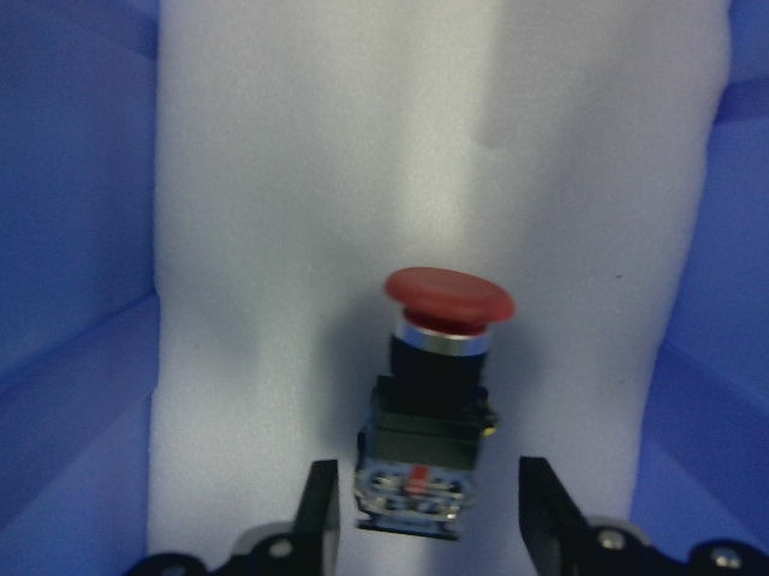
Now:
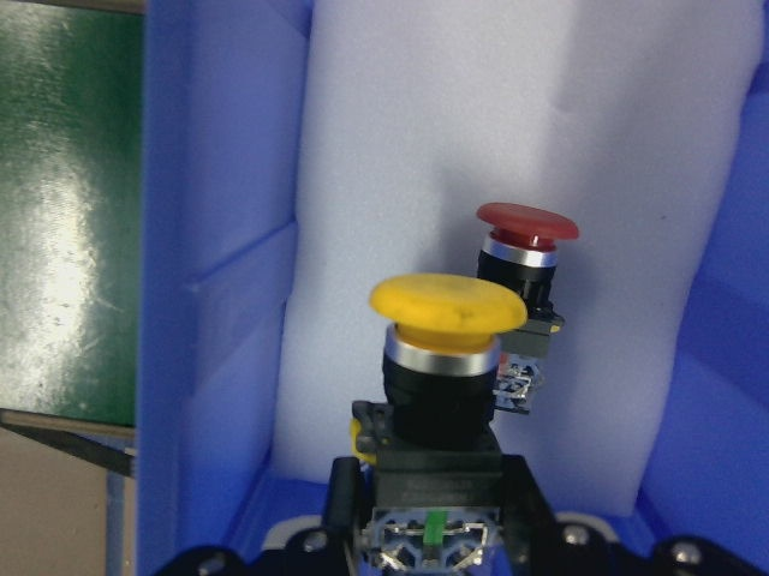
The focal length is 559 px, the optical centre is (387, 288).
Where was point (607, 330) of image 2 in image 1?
[557, 415]
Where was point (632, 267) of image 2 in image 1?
[584, 337]
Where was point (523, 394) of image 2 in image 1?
[451, 514]
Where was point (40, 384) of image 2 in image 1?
out of view
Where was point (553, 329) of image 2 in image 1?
[486, 432]
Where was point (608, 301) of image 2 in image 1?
[556, 380]
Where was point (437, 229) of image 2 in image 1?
[339, 299]
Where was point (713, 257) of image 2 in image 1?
[681, 324]
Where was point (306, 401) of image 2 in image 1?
[186, 519]
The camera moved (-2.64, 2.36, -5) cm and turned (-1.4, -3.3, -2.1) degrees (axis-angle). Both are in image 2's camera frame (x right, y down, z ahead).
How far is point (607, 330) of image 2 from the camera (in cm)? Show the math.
In image 1: (557, 415)
Lens distortion: small
Corrected for the turn = (557, 415) rotated by (1.4, 3.3, 2.1) degrees = (587, 410)
Shift in y = 410 - 330 = 80 px
Pixels from centre = 410 - 288 = 122 px
Depth = (focal length * move down - pixels from centre * move ahead) / shift = (559 * 2.36 - 122 * (-5)) / 80 = (1319.24 - (-610)) / 80 = 1929.24 / 80 = 24.1 cm
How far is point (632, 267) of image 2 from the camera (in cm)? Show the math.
In image 1: (584, 337)
Lens distortion: small
Corrected for the turn = (584, 337) rotated by (1.4, 3.3, 2.1) degrees = (619, 332)
Shift in y = 332 - 267 = 65 px
Pixels from centre = 332 - 288 = 44 px
Depth = (focal length * move down - pixels from centre * move ahead) / shift = (559 * 2.36 - 44 * (-5)) / 65 = (1319.24 - (-220)) / 65 = 1539.24 / 65 = 23.7 cm
